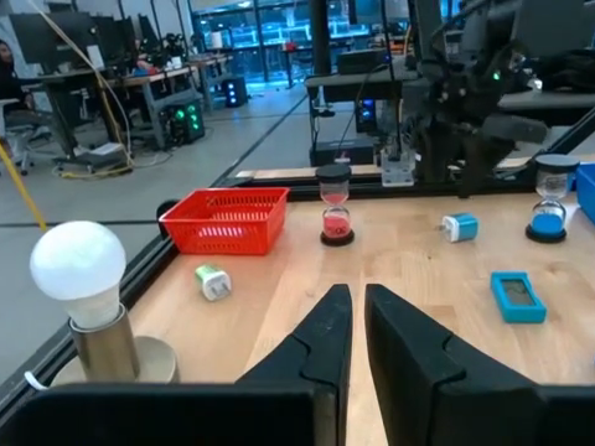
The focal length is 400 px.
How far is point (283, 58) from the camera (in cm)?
478.1
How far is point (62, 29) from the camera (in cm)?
334.2
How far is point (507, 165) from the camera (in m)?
0.70
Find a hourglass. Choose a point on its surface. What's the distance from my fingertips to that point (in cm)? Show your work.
Where the fingertips would meet: pixel (353, 297), depth ≈ 11.0 cm
Hourglass: pixel (334, 174), depth ≈ 50.1 cm
Forward = object depth − fingertip depth = 50.1 − 11.0 = 39.1 cm
Right of the fingertips ≈ 1.2 cm
Down from the fingertips ≈ -8.5 cm
Distance = √(forward² + right² + down²) = √(39.1² + 1.2² + (-8.5)²) = 40.0 cm
